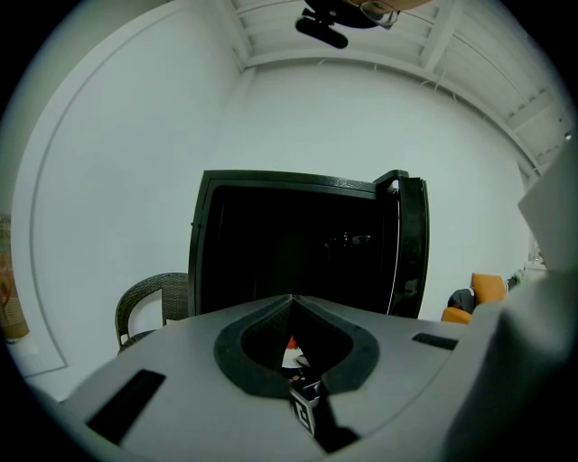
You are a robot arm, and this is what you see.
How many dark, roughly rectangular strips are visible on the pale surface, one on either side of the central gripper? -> There are two dark strips on the pale surface.
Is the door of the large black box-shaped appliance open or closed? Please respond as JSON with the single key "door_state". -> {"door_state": "open"}
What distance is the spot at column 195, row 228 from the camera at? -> 22.3 centimeters
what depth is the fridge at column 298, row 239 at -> 52.2 centimeters
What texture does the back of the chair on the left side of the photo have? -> The back of the chair has a woven, wicker-like texture.
